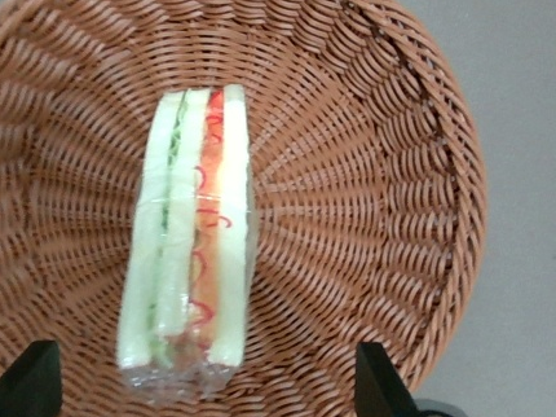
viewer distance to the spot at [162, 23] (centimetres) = 28.2
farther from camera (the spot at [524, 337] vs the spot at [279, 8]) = spot at [524, 337]
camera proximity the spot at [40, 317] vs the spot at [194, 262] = spot at [194, 262]
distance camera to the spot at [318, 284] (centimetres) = 30.9
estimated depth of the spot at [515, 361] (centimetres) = 35.1
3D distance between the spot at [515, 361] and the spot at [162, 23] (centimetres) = 31.6
